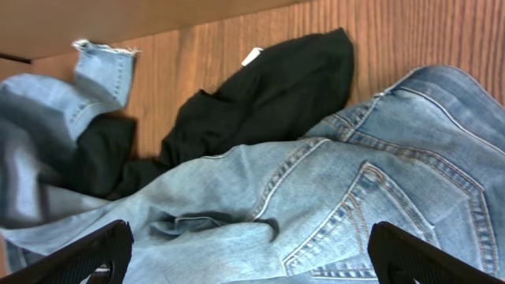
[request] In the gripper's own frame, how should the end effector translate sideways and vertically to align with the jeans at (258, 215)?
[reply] Go 7 millimeters to the right and 100 millimeters down.
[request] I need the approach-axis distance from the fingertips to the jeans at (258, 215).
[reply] Close to 126 millimeters.
